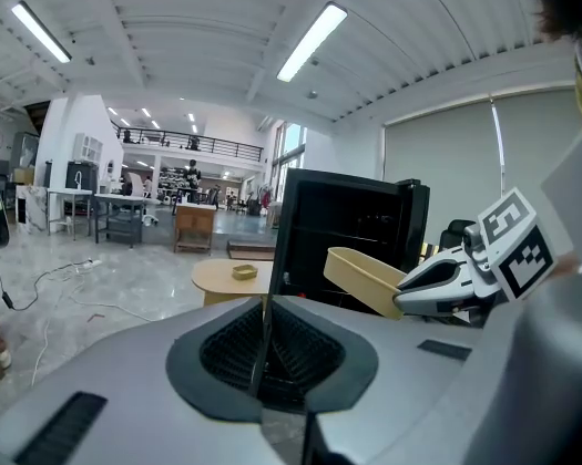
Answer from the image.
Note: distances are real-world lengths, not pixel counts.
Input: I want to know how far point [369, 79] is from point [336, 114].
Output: 1.12 meters
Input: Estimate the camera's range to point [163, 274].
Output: 1.53 meters
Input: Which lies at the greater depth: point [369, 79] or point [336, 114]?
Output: point [336, 114]
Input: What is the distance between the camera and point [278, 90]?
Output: 2.16 meters
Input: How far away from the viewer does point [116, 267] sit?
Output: 1.30 meters
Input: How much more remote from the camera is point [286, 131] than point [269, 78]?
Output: 2.52 meters
